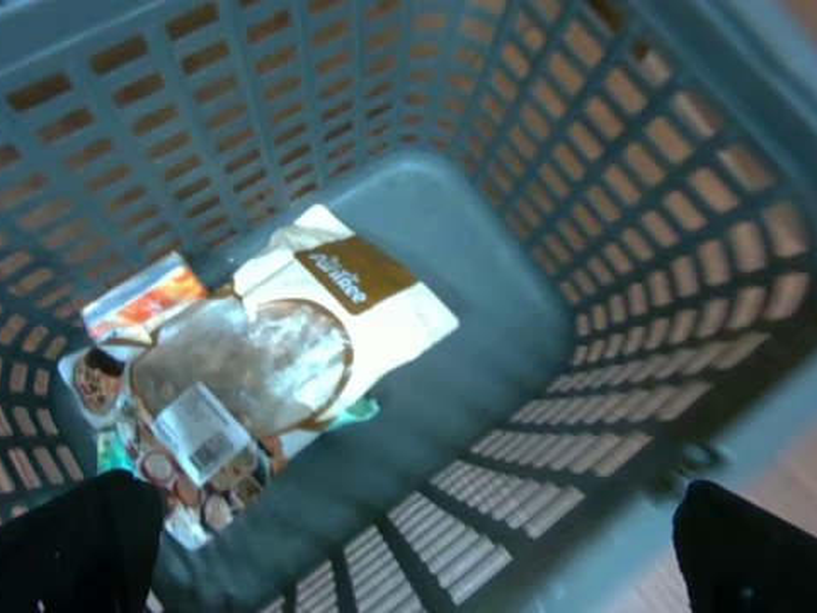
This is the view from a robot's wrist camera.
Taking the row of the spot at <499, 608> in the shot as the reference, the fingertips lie above it.
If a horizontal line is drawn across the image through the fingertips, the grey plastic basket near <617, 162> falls above it.
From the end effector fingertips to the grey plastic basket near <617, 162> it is 11.4 in.
